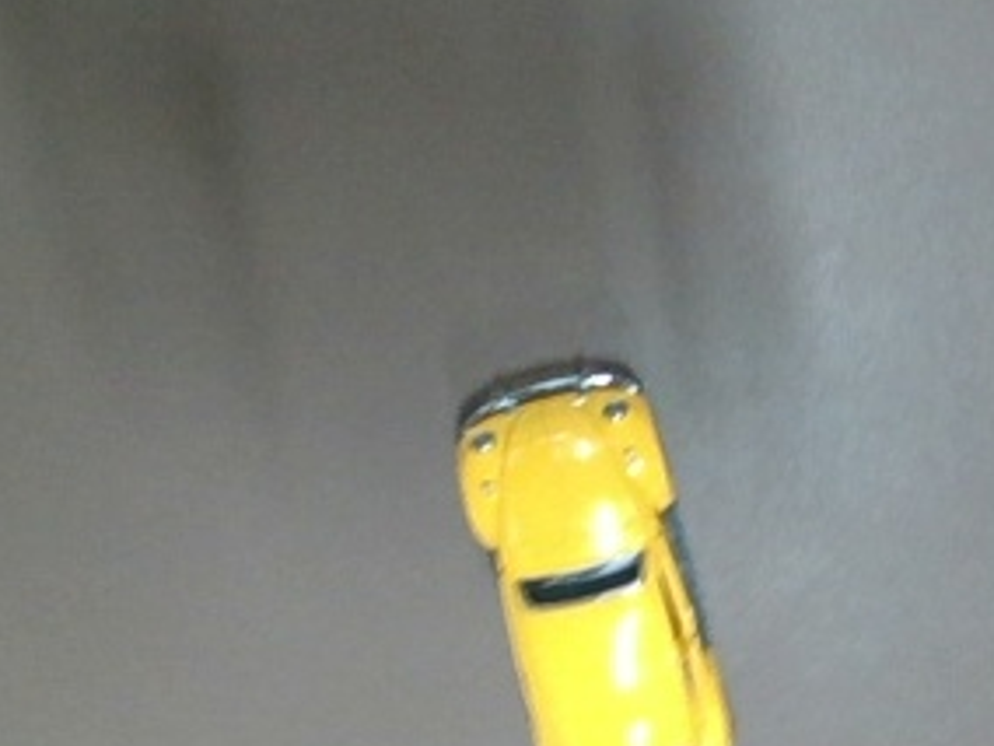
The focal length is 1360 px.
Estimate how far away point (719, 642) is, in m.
0.32
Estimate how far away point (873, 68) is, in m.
0.29
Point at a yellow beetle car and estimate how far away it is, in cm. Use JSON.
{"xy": [561, 464], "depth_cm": 28.4}
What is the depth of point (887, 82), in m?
0.29
